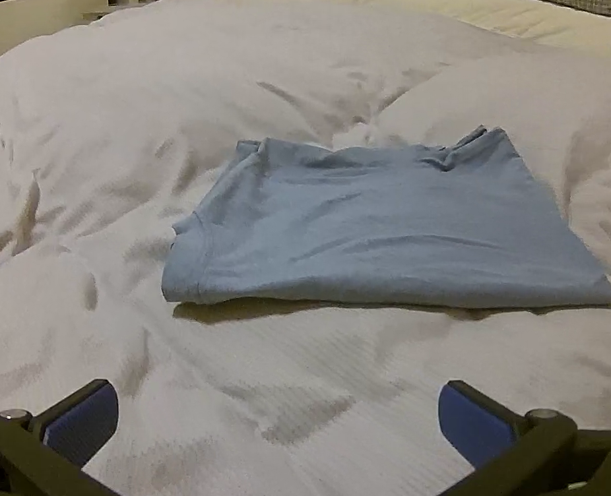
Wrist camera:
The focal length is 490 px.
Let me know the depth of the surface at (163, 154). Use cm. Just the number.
44.2
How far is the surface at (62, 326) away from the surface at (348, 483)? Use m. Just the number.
0.180
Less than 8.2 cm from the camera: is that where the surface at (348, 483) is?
No.
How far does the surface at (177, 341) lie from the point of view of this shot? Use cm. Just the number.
26.2
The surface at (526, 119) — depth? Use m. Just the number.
0.466
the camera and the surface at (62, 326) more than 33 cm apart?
No.
